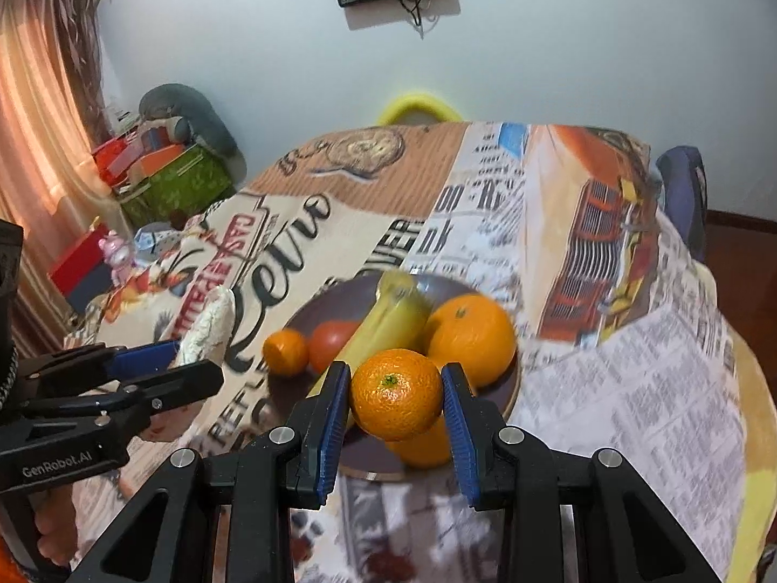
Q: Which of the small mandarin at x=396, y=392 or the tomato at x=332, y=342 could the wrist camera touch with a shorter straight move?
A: the small mandarin
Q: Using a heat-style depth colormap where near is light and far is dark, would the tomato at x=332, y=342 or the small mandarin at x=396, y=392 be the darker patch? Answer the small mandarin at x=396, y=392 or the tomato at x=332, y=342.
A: the tomato
